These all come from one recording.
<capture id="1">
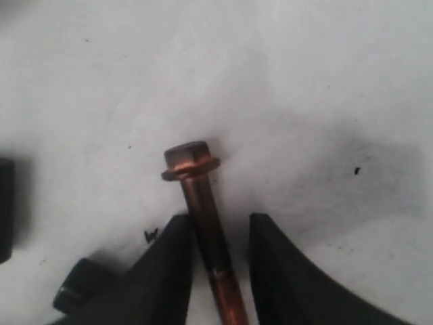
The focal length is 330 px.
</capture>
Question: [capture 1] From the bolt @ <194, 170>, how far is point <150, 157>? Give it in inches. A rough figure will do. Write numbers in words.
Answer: One inch.

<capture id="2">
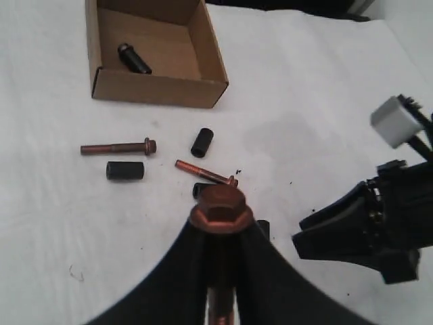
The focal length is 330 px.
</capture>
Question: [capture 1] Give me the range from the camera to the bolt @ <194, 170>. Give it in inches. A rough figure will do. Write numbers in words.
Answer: Four inches.

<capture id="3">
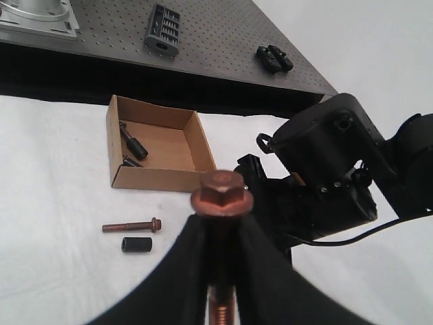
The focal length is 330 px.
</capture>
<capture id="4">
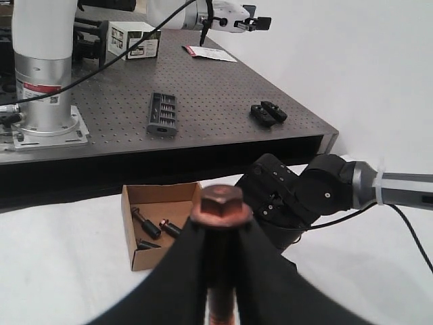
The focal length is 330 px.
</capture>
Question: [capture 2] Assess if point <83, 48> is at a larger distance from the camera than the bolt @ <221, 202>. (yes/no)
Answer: Yes.

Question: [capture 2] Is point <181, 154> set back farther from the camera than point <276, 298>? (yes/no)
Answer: Yes.

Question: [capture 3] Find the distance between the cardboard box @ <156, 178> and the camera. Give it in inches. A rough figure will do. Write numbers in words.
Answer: Nineteen inches.

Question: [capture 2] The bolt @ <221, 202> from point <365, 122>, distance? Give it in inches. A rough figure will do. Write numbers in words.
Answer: Twenty-one inches.

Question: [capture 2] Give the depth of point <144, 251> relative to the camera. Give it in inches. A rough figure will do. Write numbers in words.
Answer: Twelve inches.

